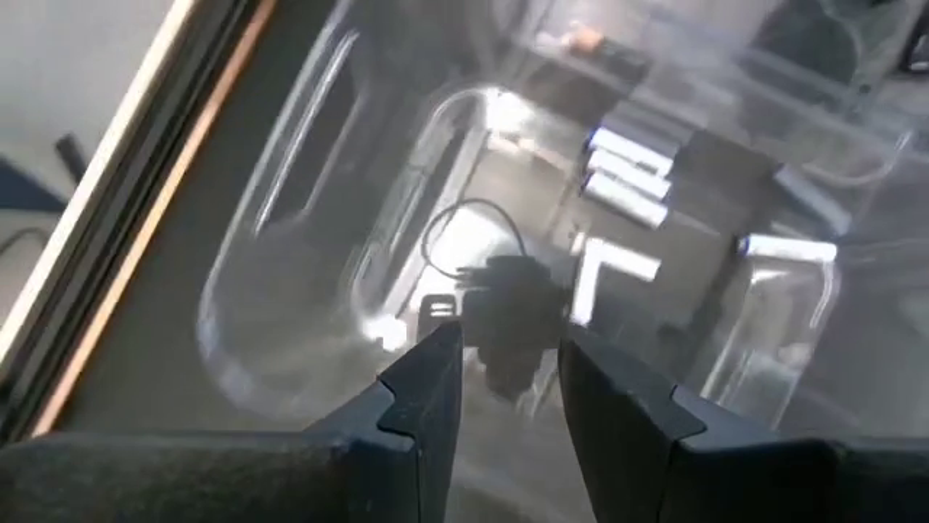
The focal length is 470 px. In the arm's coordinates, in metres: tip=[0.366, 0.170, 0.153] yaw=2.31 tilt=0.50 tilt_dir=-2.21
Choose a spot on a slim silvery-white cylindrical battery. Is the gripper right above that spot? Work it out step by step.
Slim silvery-white cylindrical battery: at (604, 188)
Going straight down, the gripper lands at: (517, 339)
Error right in the picture ≈ 0.043 m
Error up in the picture ≈ 0.073 m
Picture right, in the arm's axes = (cos(yaw), sin(yaw)) = (cos(2.31), sin(2.31)) = (-0.674, 0.739)
Picture up, in the arm's axes = (-sin(yaw), cos(yaw)) = (-0.739, -0.674)
Move = error right · picture right + error up · picture up = 0.043 · (-0.674, 0.739) + 0.073 · (-0.739, -0.674) = (-0.083, -0.017) m
Goal = tip + move = (0.366, 0.170) + (-0.083, -0.017) = (0.283, 0.153) m
Distance to move = √((-0.083)² + (-0.017)²) = 0.085 m
Lined up (within 0.02 m)? 0.085 ≥ 0.02, so no
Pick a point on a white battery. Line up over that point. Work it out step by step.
White battery: at (607, 140)
Going straight down, the gripper lands at: (517, 339)
Error right in the picture ≈ 0.046 m
Error up in the picture ≈ 0.095 m
Picture right, in the arm's axes = (cos(yaw), sin(yaw)) = (cos(2.31), sin(2.31)) = (-0.674, 0.739)
Picture up, in the arm's axes = (-sin(yaw), cos(yaw)) = (-0.739, -0.674)
Move = error right · picture right + error up · picture up = 0.046 · (-0.674, 0.739) + 0.095 · (-0.739, -0.674) = (-0.101, -0.030) m
Goal = tip + move = (0.366, 0.170) + (-0.101, -0.030) = (0.265, 0.140) m
Distance to move = √((-0.101)² + (-0.030)²) = 0.105 m
Already lined up (within 0.02 m)? 0.105 ≥ 0.02, so no
